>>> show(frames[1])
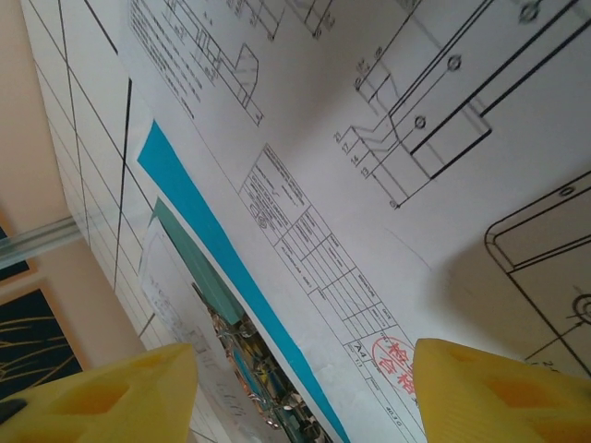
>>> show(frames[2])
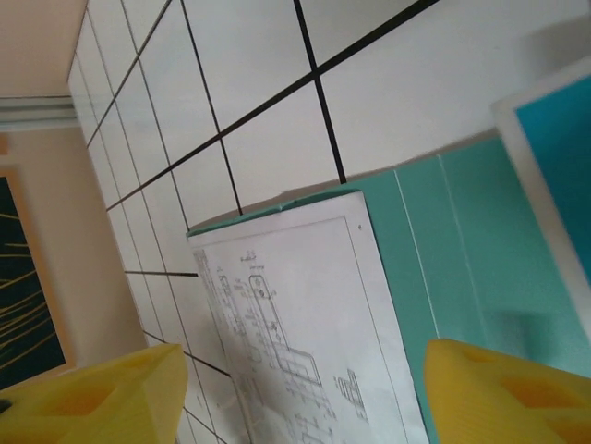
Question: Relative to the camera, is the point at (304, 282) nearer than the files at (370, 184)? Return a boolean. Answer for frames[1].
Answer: False

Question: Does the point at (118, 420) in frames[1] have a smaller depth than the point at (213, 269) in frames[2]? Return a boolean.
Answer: True

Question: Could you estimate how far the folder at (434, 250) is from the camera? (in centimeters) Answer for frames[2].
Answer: 14.0 cm

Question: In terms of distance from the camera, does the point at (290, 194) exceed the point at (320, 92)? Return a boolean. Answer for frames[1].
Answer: True

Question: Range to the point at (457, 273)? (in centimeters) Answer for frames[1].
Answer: 9.5 cm

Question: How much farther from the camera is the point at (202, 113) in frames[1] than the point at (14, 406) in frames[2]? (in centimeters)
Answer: 9.6 cm

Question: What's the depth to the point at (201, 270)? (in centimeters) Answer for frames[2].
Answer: 32.5 cm

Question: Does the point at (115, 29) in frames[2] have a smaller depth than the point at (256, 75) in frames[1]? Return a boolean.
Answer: False

